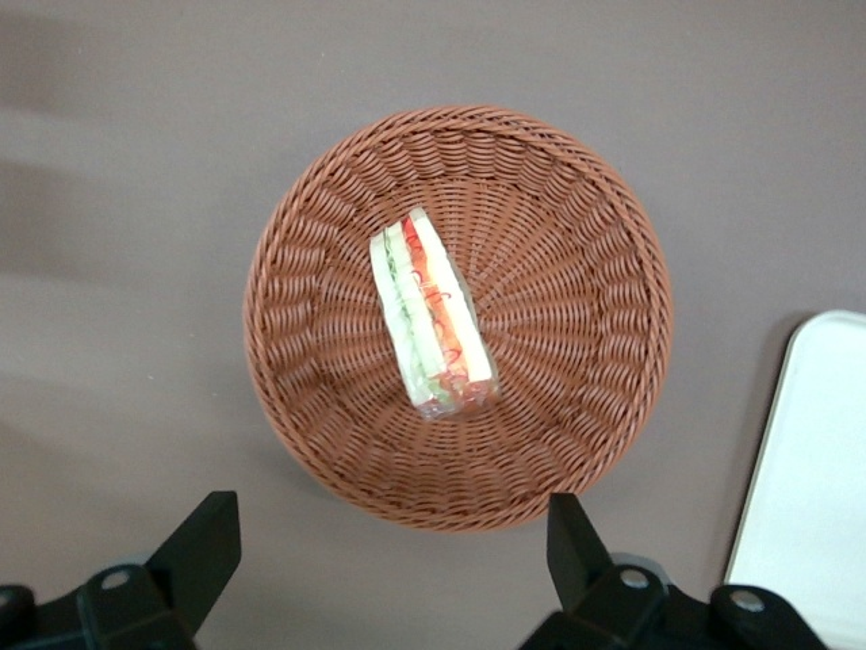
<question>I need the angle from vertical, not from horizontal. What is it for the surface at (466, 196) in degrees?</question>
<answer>Roughly 85 deg</answer>
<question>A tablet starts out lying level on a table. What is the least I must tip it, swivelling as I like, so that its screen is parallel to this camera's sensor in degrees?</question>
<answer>Roughly 4 deg</answer>
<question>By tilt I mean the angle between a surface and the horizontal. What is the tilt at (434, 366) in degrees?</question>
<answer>Roughly 27 deg</answer>
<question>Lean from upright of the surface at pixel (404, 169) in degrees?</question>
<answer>Roughly 27 deg</answer>
